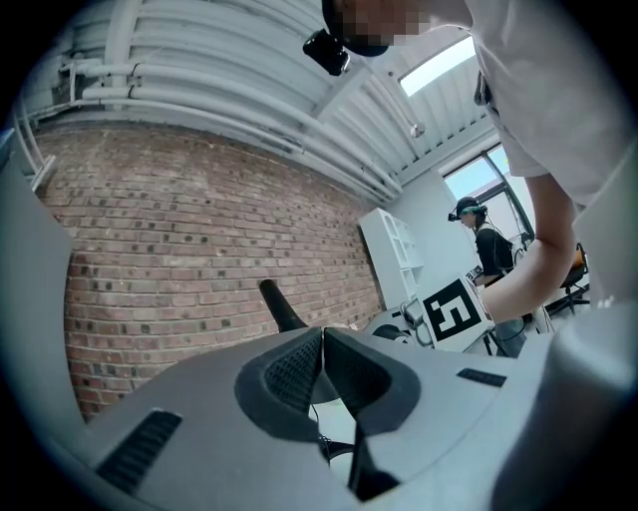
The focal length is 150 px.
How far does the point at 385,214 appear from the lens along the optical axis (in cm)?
153.2

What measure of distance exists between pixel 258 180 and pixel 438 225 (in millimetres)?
2503

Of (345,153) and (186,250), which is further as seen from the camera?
(345,153)

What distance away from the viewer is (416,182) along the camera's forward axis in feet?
7.384

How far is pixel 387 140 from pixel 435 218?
4.564 ft

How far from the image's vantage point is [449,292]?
0.133 meters

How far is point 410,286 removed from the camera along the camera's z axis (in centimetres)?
131.2

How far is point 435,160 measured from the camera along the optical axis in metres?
1.914

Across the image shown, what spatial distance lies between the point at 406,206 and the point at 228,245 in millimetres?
2702

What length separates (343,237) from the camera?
1435 millimetres

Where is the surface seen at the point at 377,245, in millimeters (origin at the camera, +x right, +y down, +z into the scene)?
(563, -88, 1452)

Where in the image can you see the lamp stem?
(279, 304)

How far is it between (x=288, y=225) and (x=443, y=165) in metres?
2.718

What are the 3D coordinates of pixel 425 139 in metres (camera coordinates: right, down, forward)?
(1.613, -1.776, 1.723)

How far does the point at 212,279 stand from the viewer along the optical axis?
623mm

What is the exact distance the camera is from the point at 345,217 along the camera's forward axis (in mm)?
1613

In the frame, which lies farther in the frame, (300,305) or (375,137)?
(375,137)

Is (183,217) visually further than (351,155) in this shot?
No
